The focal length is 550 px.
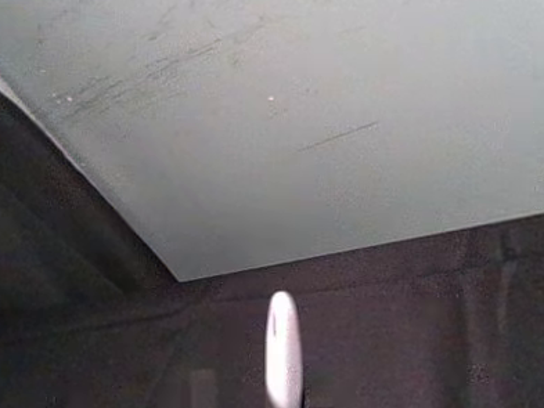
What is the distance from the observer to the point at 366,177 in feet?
2.73

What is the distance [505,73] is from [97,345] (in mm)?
557

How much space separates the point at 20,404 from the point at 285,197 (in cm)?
50.4

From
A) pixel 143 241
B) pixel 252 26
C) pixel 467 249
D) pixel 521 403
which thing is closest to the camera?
pixel 521 403

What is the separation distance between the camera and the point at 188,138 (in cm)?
86.4

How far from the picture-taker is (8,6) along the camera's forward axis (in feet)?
2.47

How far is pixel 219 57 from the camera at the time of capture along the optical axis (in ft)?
2.41

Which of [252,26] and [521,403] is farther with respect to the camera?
[252,26]

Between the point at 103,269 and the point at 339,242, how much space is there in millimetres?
432

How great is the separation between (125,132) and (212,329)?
495 millimetres

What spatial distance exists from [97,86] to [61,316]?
14.43 inches

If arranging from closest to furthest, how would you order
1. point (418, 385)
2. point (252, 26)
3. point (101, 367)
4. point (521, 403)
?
point (521, 403) < point (418, 385) < point (101, 367) < point (252, 26)

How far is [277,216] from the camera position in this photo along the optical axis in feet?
3.11

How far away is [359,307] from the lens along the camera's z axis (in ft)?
1.36

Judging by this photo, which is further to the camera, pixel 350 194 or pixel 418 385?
pixel 350 194

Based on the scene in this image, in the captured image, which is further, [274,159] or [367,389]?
[274,159]

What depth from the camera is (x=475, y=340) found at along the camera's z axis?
1.144ft

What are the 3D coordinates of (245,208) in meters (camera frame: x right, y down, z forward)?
(-0.047, 0.007, 0.955)

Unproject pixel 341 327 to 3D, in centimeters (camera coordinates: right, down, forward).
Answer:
(5.0, 9.1, 41.3)

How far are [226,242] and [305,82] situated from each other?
1.363 ft

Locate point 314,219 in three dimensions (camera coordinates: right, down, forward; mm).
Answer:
(71, 25, 930)

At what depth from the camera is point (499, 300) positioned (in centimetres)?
36.0

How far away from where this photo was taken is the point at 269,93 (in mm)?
760
